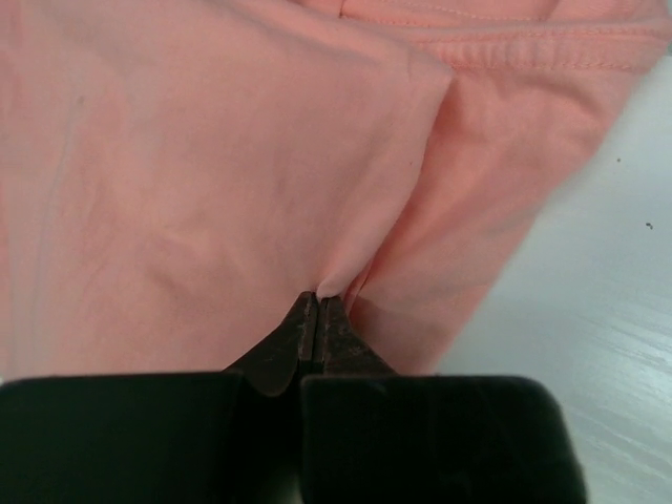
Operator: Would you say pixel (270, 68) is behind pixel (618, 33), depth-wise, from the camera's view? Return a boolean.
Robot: True
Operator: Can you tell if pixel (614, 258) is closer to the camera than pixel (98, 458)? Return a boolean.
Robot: False
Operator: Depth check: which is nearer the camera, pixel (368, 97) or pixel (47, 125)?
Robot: Pixel (368, 97).
